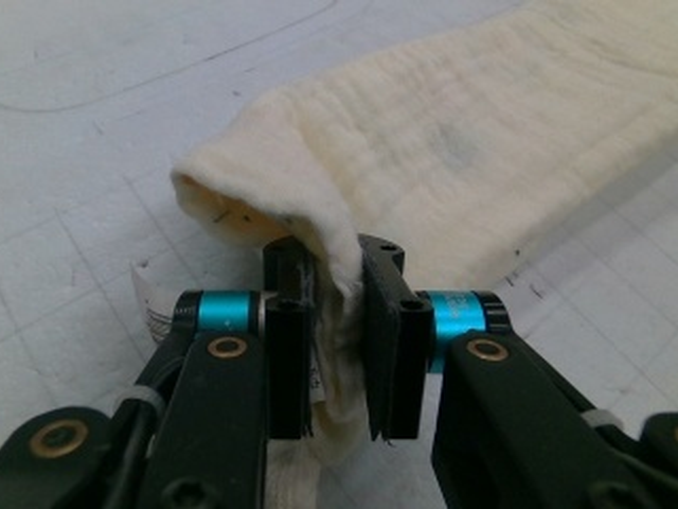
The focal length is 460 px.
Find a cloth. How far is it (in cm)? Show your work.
Position in the image: (437, 147)
Opposite edges: (324, 72), (513, 267)
Apparent span = √((513 - 324)² + (267 - 72)²) = 272 px
Actual span ≈ 7.3 cm
Depth = focal length × actual span / apparent span = 460 × 7.3 / 272 = 12.3 cm
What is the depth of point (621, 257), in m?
0.133
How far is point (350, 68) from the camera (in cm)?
13.0
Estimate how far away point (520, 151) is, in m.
0.125
